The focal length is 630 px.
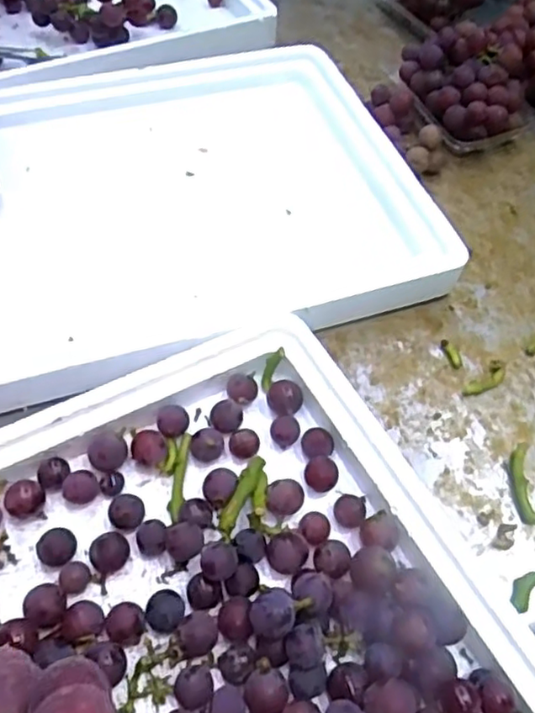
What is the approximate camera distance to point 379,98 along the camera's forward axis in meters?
0.682

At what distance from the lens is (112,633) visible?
0.374 m

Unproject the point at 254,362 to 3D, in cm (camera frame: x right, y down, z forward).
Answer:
(-1.0, 0.5, 48.1)

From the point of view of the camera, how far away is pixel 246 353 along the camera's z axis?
1.572 ft

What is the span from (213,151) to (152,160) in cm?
6.5

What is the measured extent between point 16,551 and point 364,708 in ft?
0.770

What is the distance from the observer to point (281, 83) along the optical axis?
698mm

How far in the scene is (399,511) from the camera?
41.8cm

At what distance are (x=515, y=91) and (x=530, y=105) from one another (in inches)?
2.04

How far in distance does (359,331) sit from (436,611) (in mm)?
238

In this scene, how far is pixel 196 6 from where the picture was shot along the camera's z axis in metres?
0.828

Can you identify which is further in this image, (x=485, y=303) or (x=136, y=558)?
(x=485, y=303)

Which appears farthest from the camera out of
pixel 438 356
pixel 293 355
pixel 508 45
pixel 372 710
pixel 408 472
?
pixel 508 45

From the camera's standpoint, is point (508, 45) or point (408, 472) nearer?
point (408, 472)

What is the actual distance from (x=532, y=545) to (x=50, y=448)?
0.341 meters

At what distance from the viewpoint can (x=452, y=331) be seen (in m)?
0.547

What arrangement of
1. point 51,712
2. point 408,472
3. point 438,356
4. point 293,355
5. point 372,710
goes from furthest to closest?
point 438,356 > point 293,355 > point 408,472 > point 372,710 > point 51,712

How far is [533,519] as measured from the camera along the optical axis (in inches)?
17.98

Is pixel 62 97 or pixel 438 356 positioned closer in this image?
pixel 438 356

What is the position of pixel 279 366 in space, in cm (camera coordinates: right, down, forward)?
(0.9, 0.7, 48.6)

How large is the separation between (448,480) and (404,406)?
0.221ft

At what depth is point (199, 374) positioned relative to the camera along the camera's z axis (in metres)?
0.469

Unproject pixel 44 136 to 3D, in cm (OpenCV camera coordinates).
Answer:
(-23.5, -23.2, 66.1)
